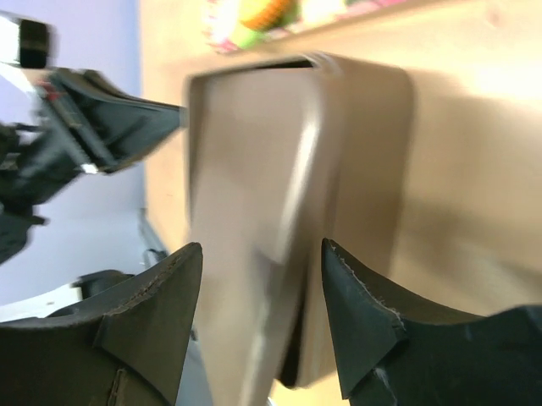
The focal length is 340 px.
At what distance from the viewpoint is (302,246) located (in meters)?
0.143

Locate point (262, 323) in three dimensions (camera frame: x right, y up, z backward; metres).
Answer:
(-0.004, -0.054, -0.153)

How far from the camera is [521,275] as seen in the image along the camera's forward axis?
132 mm

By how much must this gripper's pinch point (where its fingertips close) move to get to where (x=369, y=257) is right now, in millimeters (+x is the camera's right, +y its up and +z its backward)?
(56, -8, -26)

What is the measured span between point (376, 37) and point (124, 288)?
0.175m

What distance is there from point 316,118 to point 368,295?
7.3 cm

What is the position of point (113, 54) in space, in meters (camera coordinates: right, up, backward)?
(-0.314, 0.299, -0.655)

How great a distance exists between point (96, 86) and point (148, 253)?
1.553 ft

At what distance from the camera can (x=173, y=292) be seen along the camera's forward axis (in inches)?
4.14

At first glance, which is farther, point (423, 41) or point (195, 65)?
point (195, 65)

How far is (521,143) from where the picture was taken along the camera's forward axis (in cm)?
12.7

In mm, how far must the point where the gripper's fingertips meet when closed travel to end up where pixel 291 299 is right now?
27

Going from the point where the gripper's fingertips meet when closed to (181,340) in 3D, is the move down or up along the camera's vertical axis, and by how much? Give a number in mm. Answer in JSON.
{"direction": "down", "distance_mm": 27}

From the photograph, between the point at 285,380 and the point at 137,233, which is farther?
the point at 137,233

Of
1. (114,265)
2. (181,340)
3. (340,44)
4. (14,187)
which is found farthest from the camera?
(114,265)

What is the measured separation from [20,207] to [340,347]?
38.5 centimetres

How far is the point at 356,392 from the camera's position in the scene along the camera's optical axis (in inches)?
3.53

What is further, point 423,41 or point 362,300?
point 423,41

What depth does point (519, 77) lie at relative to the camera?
12.6 cm

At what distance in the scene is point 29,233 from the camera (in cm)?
37.0

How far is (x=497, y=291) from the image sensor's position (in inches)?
5.51

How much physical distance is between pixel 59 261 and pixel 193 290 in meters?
0.768

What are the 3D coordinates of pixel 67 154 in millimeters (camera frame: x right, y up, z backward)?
(-202, 50, -326)

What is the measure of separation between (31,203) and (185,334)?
0.340 m

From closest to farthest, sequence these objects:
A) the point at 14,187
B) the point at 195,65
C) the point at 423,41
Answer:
the point at 423,41
the point at 14,187
the point at 195,65

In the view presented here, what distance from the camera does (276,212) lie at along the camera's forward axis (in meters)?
0.149

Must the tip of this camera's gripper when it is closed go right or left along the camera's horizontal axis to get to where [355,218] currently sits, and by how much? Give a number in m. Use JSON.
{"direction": "right", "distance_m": 0.045}
